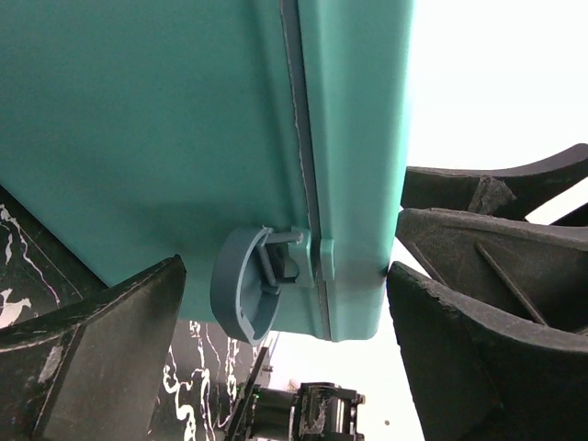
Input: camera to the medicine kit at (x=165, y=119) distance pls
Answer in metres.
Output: 0.098 metres
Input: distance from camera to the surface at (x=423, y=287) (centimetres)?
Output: 10.9 centimetres
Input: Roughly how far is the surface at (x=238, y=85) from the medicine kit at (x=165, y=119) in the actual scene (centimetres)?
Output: 2.5 centimetres
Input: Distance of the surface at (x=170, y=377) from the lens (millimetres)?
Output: 282 millimetres
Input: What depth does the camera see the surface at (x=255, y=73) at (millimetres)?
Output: 83 millimetres
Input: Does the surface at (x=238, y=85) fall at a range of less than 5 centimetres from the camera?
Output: No
